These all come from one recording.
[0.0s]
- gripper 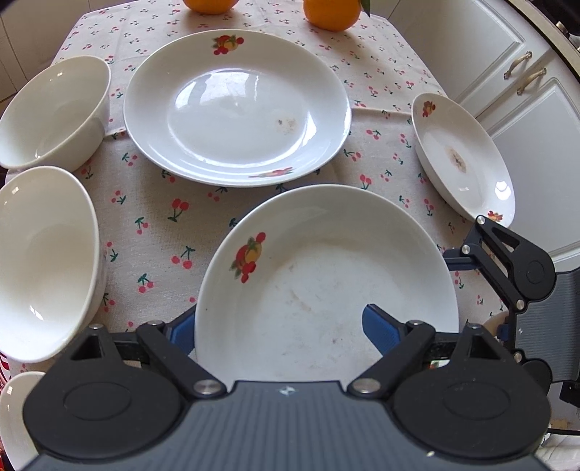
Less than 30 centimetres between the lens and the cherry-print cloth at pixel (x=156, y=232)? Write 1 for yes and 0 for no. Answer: 1
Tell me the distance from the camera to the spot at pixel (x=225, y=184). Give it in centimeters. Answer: 15.4
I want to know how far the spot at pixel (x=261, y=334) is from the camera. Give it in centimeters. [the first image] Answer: 15.3
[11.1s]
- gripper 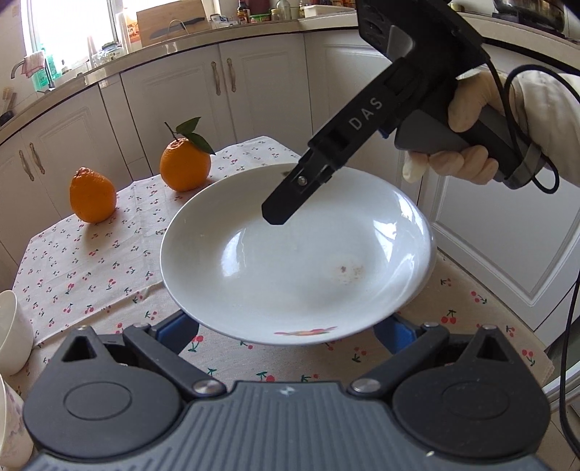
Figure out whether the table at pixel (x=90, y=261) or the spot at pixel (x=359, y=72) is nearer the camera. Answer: table at pixel (x=90, y=261)
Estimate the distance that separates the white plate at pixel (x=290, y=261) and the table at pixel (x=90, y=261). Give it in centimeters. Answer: 29.7
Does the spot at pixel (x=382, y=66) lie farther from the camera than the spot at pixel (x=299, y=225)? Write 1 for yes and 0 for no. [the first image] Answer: 1
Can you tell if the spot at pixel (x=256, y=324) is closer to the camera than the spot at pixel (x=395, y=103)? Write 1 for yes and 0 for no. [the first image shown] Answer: 1
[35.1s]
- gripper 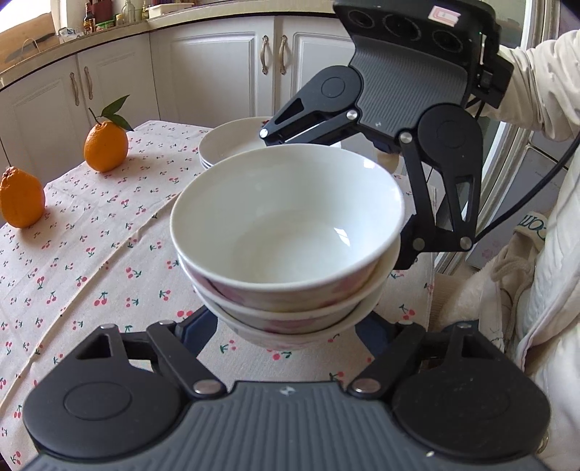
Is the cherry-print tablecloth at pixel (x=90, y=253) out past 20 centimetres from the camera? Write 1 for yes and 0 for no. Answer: 1
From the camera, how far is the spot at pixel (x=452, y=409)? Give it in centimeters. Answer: 4.4
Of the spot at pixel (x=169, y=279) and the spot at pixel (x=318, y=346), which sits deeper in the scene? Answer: spot at pixel (x=169, y=279)
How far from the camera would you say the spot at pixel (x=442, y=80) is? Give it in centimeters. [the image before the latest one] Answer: 13.2
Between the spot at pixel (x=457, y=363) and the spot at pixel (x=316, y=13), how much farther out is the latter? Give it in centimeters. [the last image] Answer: 53.2
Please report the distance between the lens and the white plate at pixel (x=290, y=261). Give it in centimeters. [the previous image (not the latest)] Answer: 18.8
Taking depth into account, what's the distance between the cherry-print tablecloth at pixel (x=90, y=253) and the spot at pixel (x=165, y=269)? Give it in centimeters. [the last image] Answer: 10.4
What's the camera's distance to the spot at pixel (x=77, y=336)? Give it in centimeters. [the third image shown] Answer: 17.5
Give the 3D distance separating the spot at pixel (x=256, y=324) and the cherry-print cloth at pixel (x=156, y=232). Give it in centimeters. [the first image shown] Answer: 9.2
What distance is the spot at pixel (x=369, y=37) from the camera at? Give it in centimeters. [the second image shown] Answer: 16.8
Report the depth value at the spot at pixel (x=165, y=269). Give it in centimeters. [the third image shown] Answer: 23.7
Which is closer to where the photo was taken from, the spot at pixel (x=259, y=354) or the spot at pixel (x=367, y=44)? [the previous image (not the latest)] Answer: spot at pixel (x=259, y=354)
